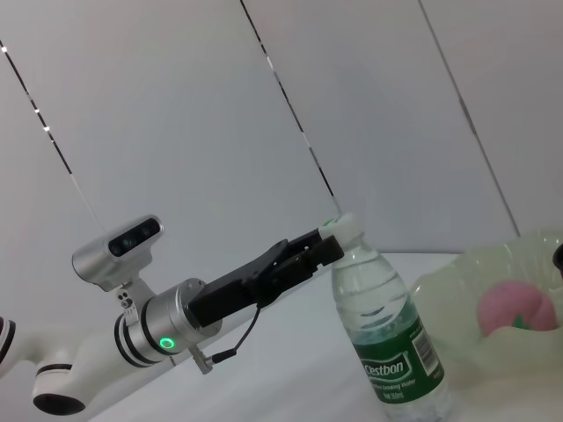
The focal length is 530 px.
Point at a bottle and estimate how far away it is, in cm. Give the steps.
Pixel: (376, 309)
Opposite edges: (350, 337), (415, 308)
Apparent size = √((415 - 350)² + (337 - 308)²) = 71 px
Physical size ≈ 5.9 cm
Distance = focal length × physical size / apparent size = 530 × 5.9 / 71 = 44.0 cm
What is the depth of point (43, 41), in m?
0.845
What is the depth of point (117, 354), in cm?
47.3
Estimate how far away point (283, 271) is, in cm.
44.2
